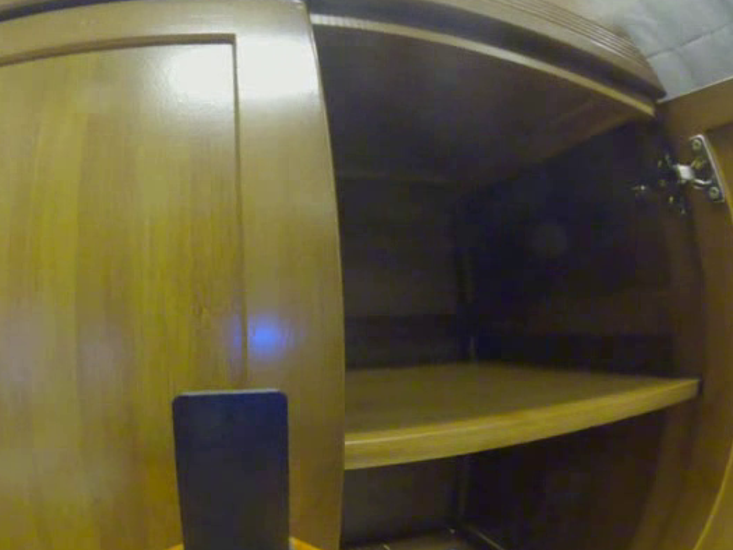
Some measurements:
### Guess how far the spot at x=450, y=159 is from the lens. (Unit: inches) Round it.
approximately 19 in

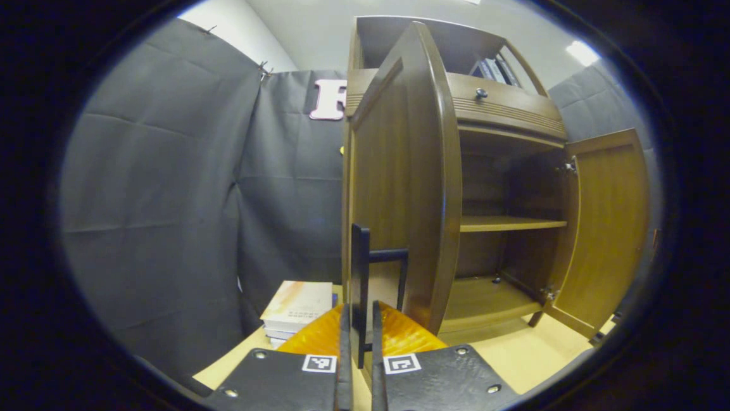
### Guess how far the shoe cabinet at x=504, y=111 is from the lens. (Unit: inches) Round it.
approximately 14 in

